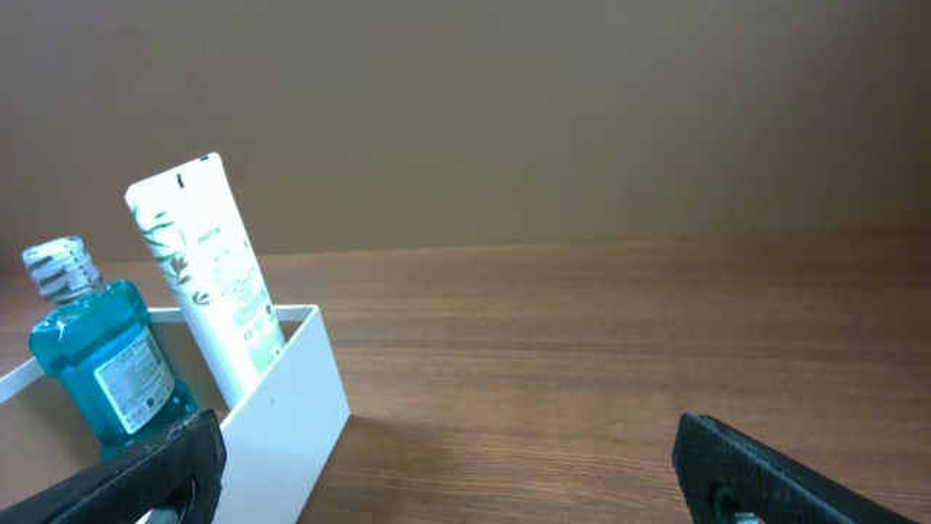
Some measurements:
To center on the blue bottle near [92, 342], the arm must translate left.
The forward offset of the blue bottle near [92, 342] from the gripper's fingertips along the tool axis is 17.7 centimeters.
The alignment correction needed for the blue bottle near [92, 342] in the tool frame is 23.7 centimeters left and 10.1 centimeters down.
